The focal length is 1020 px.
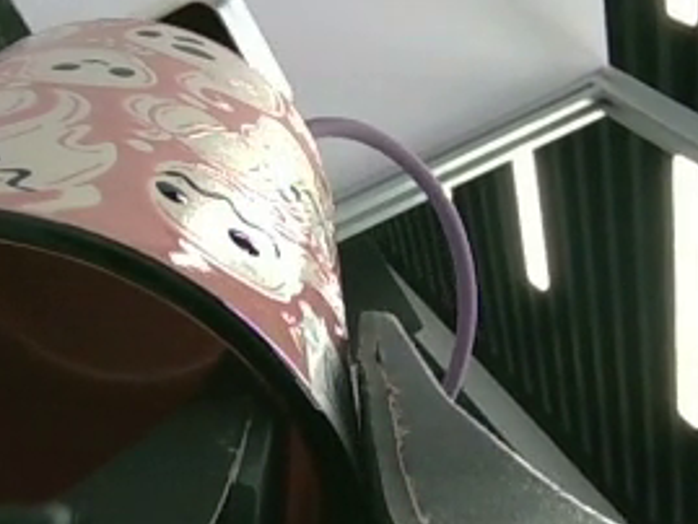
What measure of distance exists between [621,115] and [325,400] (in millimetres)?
899

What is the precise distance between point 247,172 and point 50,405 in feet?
0.23

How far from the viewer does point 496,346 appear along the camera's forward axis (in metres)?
4.37

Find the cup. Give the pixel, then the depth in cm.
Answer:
(120, 164), 12.3 cm

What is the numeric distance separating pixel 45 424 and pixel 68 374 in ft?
0.04

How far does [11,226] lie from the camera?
104mm

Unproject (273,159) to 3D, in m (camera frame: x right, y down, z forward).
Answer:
(-0.012, -0.016, 0.158)

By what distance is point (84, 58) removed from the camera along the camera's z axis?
165 mm

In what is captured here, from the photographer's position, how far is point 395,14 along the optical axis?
845 mm

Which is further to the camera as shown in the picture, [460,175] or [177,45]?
[460,175]

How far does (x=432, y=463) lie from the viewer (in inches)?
3.51

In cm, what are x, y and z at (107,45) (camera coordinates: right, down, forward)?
(-4.3, -3.9, 17.8)

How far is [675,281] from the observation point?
329.0cm

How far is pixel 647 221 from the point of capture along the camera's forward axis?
3.35 metres

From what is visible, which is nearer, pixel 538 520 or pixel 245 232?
pixel 538 520

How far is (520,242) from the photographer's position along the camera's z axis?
12.866ft

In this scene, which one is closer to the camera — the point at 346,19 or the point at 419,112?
the point at 346,19

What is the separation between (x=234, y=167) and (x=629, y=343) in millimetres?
3748
